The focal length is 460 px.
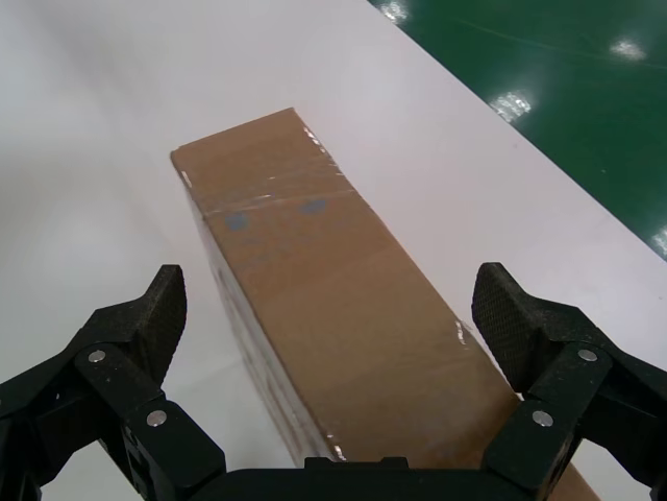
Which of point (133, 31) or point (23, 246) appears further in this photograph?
point (133, 31)

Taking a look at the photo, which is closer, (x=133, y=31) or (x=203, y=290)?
(x=203, y=290)

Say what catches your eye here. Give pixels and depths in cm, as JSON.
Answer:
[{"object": "box", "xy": [327, 271], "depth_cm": 14.6}]

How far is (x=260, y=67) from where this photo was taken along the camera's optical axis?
21.20 inches

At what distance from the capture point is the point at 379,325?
0.14 metres

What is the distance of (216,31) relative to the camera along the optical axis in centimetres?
57.5

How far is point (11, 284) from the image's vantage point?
40.2 centimetres

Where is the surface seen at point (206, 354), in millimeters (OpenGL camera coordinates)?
(-106, -87, -372)

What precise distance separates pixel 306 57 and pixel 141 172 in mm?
239

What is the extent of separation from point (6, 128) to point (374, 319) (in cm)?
55.1

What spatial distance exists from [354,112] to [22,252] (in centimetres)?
36.7

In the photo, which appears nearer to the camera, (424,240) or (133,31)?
(424,240)

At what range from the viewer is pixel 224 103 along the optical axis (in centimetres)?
51.0

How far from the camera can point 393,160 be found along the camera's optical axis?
0.47m

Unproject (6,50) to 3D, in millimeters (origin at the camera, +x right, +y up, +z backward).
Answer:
(-425, 260, -561)

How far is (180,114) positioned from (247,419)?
342 mm

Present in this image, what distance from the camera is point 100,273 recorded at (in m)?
0.41

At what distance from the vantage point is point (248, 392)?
35.7 cm
